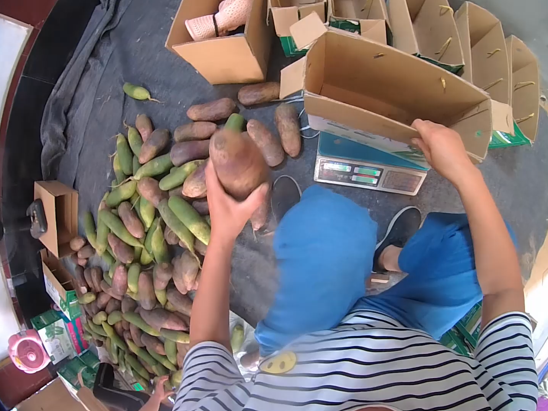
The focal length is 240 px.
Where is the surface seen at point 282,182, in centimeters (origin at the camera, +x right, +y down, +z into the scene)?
(2.7, -6.9, 71.6)

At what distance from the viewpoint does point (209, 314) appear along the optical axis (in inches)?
13.70

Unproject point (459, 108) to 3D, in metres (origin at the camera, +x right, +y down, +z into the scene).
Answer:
(0.415, -0.217, 0.373)

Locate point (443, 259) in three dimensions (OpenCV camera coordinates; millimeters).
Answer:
(313, 107, 350)

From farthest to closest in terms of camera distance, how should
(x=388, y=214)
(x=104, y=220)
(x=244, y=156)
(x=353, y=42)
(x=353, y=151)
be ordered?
(x=104, y=220)
(x=388, y=214)
(x=353, y=151)
(x=353, y=42)
(x=244, y=156)

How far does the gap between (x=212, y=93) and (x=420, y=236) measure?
0.777 m

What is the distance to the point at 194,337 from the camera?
343 millimetres

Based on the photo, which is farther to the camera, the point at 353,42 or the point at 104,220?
the point at 104,220

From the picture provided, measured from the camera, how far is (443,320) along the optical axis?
326mm

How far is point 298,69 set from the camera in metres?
0.348

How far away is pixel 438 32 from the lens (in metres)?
0.456

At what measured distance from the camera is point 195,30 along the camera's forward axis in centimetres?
45.2

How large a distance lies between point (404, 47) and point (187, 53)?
0.564 m

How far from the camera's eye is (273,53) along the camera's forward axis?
69.5cm

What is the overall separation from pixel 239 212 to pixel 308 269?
5.59 inches

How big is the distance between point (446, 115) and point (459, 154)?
280mm

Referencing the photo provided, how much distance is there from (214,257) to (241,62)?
529 mm

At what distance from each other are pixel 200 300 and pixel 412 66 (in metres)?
0.573

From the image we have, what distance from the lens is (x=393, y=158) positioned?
568 mm

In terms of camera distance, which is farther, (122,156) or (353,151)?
(122,156)

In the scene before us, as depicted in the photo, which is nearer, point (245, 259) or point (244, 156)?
point (244, 156)

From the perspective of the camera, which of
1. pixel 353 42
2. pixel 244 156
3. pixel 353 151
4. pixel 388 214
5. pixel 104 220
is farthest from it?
pixel 104 220

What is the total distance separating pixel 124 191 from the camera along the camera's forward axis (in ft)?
2.504
